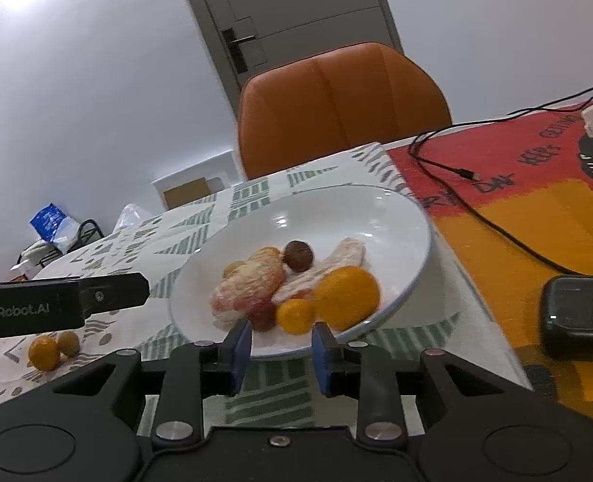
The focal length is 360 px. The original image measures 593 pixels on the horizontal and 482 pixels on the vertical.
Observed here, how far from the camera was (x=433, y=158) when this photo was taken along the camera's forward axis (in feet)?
1.442

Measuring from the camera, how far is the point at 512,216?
28.1 cm

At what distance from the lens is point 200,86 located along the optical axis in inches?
62.05

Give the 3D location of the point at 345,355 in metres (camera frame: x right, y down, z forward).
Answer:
(0.014, 0.033, 0.099)

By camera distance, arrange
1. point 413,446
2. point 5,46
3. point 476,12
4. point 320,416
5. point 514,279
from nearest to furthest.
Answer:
point 413,446 → point 320,416 → point 514,279 → point 476,12 → point 5,46

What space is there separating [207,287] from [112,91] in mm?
1721

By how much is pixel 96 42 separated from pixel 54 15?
1.150 ft

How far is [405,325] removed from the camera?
0.220 m

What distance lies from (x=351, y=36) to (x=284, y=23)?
325mm

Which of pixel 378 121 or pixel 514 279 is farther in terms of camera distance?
pixel 378 121

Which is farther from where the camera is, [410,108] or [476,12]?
[476,12]

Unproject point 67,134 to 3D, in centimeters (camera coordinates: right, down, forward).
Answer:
(-126.2, -59.9, 162.0)

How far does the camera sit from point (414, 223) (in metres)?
0.254

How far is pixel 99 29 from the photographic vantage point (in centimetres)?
137.6

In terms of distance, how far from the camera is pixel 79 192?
1782 mm

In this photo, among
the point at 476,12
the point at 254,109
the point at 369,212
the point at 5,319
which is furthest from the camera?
the point at 476,12

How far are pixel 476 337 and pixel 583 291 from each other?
76 millimetres

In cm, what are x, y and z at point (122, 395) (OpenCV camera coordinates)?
(-3.8, 3.4, 6.6)

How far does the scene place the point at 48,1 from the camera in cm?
123.9

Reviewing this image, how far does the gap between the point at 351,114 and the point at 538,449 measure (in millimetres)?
814

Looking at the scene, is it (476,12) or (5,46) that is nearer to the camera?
(476,12)

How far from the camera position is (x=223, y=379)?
0.298 feet

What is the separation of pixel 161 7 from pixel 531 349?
1864mm
